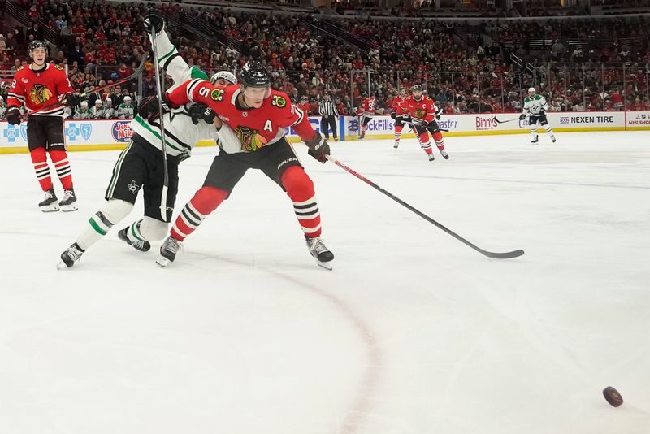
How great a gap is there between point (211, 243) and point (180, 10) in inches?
723

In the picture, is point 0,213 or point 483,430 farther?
point 0,213

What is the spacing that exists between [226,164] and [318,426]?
2055 mm

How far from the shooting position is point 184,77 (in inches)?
153

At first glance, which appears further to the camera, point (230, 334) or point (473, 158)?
point (473, 158)

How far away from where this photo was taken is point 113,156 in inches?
480

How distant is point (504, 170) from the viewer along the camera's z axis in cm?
870

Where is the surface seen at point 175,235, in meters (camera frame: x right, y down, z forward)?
(-0.76, 0.09, 3.63)

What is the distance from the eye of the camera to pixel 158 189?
12.5ft

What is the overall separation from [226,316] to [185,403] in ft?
2.75

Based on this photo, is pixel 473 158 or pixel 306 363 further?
pixel 473 158

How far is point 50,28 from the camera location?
682 inches

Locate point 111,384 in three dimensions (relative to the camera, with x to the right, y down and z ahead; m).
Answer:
(-0.60, 0.47, 2.01)

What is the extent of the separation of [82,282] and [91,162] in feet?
26.8

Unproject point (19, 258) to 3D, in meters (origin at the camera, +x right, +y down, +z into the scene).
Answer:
(-1.64, 0.23, 3.85)

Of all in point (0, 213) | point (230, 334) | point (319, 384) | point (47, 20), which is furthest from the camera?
point (47, 20)

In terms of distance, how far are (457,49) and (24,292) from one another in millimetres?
25801

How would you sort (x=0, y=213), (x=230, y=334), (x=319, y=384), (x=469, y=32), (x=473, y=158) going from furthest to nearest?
(x=469, y=32), (x=473, y=158), (x=0, y=213), (x=230, y=334), (x=319, y=384)

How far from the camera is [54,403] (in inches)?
73.4

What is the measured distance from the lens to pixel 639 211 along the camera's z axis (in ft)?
16.9

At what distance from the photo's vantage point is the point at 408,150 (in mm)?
13422

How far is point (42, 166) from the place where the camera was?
5965mm

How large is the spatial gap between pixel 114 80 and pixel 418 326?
13.1 m
